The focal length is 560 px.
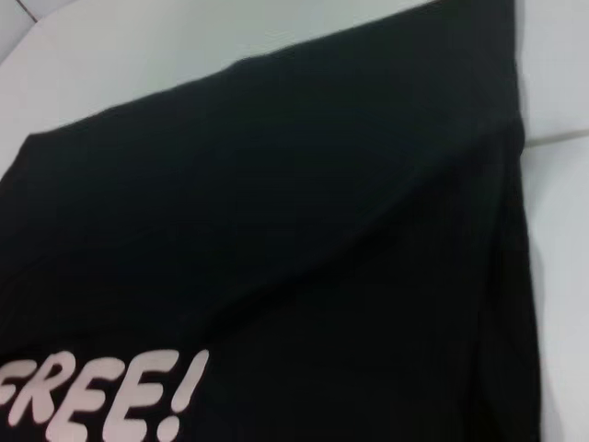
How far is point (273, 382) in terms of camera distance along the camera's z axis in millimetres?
271

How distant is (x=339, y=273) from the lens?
0.300m

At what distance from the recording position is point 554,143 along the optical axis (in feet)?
0.974

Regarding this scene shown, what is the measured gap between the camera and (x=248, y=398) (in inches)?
10.70

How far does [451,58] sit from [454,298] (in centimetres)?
19.6

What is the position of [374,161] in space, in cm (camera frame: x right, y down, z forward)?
(4.6, -3.8, 34.8)

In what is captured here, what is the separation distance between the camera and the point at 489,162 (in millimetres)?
305

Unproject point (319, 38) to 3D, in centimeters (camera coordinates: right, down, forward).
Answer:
(1.7, -16.1, 49.0)

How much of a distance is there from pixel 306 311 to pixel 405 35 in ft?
0.806

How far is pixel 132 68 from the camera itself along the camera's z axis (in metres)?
0.655

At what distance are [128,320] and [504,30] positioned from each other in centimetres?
31.3

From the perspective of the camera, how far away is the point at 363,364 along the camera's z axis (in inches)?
10.11

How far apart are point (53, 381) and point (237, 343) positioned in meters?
0.127

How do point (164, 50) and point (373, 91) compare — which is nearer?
point (373, 91)

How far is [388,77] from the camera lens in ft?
1.315

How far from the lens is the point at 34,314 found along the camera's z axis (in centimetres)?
40.1

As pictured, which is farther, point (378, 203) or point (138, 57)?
point (138, 57)

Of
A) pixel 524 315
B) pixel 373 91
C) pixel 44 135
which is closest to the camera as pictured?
pixel 524 315

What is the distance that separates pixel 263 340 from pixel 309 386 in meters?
0.041

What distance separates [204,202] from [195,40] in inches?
11.70

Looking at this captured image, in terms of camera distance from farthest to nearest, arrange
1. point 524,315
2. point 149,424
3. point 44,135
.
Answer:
point 44,135, point 149,424, point 524,315

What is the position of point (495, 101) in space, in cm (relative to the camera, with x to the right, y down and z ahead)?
(11.6, -7.2, 33.5)
